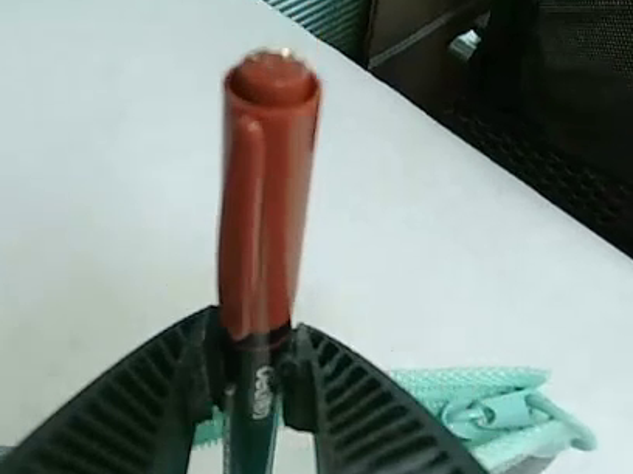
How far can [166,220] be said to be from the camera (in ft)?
1.345

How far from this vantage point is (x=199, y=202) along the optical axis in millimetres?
421

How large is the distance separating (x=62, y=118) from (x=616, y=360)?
0.367 meters

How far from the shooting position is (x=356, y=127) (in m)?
0.480

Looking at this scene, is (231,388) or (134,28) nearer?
(231,388)

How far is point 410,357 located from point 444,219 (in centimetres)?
10.2

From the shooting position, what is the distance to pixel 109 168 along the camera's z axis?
424 mm

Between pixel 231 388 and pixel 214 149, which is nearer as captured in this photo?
pixel 231 388

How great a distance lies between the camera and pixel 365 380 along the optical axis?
0.114 m

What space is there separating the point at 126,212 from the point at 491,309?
222 mm

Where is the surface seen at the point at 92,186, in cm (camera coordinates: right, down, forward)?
(-13.5, -3.0, 41.4)

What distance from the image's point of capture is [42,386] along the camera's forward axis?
0.342 meters

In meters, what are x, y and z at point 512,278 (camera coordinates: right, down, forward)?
(0.119, 0.025, 0.434)

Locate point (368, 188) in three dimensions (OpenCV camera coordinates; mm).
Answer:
(33, -32, 452)

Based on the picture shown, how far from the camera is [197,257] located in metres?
0.399

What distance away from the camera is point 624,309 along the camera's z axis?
0.438 meters

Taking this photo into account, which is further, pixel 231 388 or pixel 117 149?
pixel 117 149

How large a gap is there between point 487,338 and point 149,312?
7.54 inches

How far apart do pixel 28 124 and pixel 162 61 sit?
104mm

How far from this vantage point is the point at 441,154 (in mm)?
480

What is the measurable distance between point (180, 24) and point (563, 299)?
0.326 m
